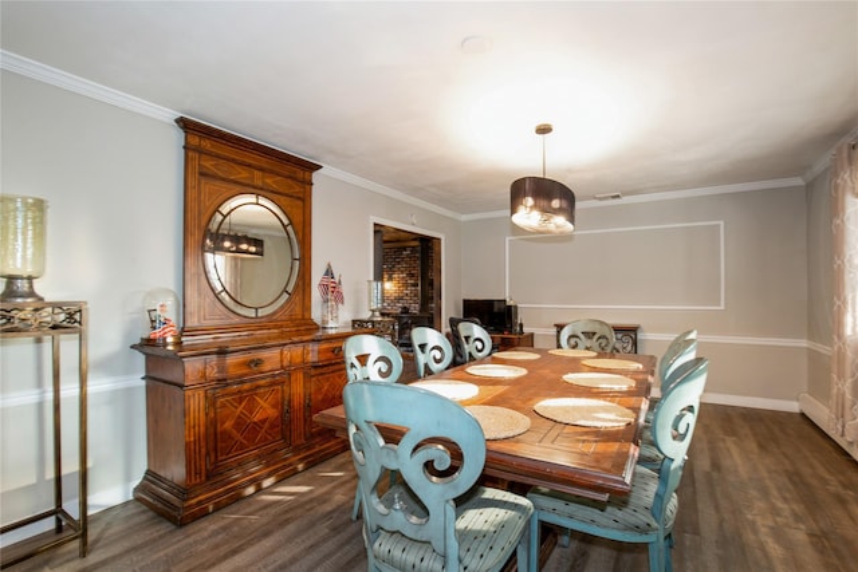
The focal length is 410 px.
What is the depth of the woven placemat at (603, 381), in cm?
213.6
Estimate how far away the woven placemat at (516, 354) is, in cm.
297.8
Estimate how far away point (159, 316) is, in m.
2.494
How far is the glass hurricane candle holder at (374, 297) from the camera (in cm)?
406.6
